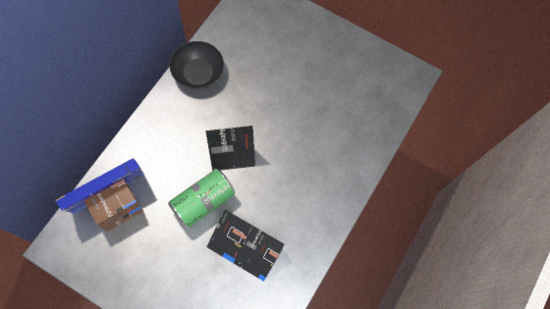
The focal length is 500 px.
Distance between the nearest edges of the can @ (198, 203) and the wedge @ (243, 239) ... 18 millimetres
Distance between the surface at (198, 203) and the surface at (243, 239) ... 111 millimetres
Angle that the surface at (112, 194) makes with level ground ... 0 deg
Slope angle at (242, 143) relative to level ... 69 deg
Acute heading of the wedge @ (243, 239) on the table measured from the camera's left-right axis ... 30 deg
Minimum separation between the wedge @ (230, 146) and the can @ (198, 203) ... 17 millimetres
